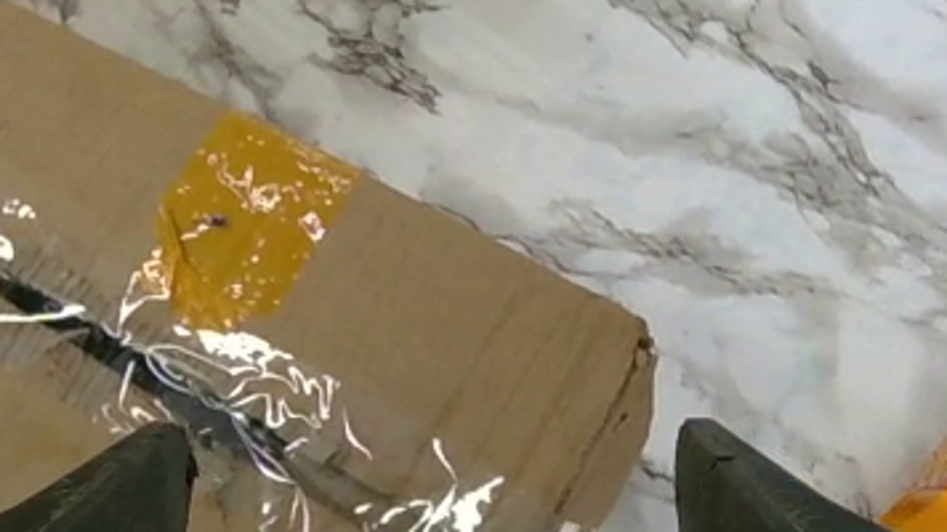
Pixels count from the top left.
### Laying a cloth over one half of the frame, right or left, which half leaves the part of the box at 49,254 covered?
Left.

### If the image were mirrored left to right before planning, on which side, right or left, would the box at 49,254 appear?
Right.

